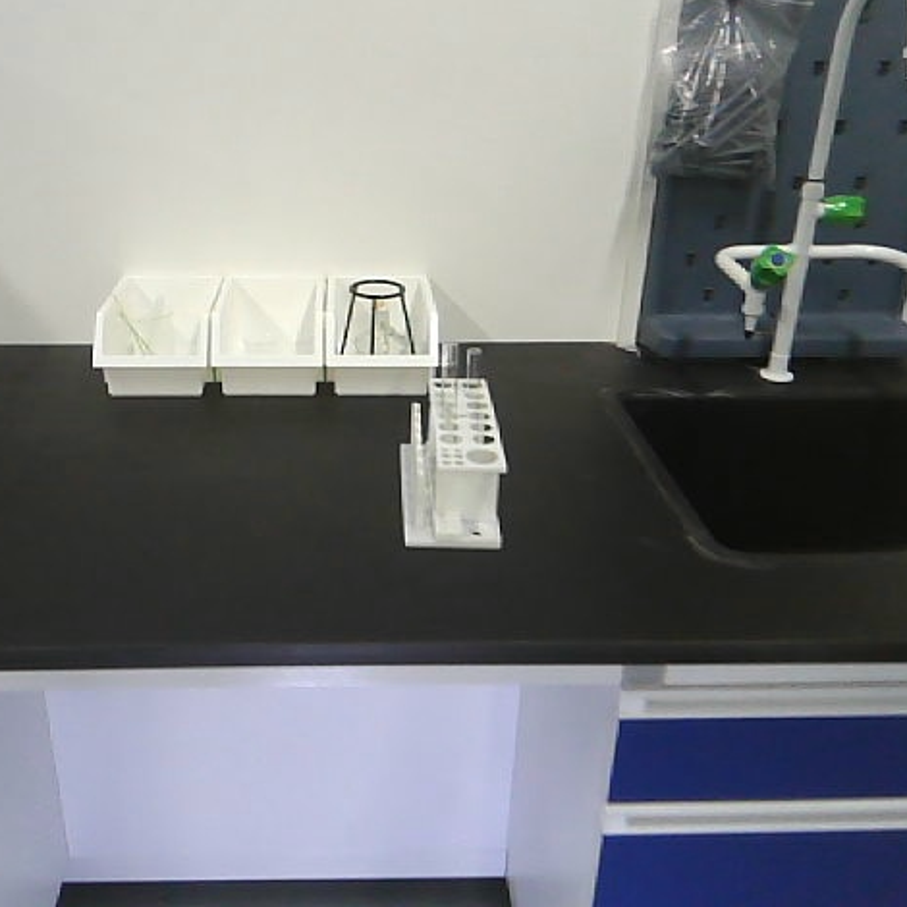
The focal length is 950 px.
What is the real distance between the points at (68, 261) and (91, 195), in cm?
11.0
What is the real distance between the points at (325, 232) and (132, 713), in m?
0.77
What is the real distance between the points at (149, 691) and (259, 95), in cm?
87.3
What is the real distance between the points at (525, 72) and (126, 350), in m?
0.70
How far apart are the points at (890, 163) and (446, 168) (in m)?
0.64
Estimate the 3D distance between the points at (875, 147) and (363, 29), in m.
0.76
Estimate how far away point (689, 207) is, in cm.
142.8
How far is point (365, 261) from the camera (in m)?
1.47
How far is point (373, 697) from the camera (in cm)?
136.5
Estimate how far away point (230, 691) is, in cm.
135.7
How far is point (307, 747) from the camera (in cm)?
140.0
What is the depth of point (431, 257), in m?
1.47
